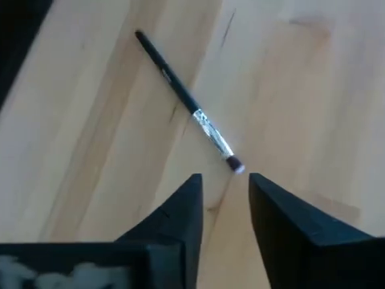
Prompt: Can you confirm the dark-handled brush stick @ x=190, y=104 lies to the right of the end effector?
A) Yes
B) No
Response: B)

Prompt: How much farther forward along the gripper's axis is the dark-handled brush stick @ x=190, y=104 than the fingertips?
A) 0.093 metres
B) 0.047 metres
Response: A)

